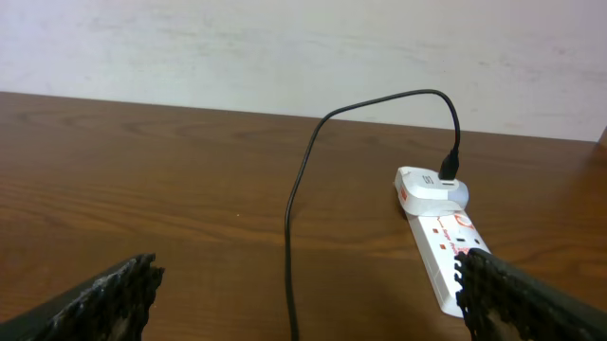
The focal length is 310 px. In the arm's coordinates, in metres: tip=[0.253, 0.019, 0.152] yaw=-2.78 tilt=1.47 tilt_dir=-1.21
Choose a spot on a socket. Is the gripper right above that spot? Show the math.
Socket: pixel (441, 256)
Where the gripper would land: below the picture
Error right in the picture ≈ 0.140 m
Error up in the picture ≈ 0.150 m
Picture right, in the arm's axes = (cos(yaw), sin(yaw)) = (cos(-2.78), sin(-2.78)) = (-0.935, -0.354)
Picture up, in the arm's axes = (-sin(yaw), cos(yaw)) = (0.354, -0.935)
Move = error right × picture right + error up × picture up = 0.140 × (-0.935, -0.354) + 0.150 × (0.354, -0.935) = (-0.078, -0.190) m
New position = tip + move = (0.253, 0.019) + (-0.078, -0.190) = (0.175, -0.171) m
Length of the move = √((-0.078)² + (-0.190)²) = 0.205 m
Lined up (within 0.02 m)? 0.205 ≥ 0.02, so no
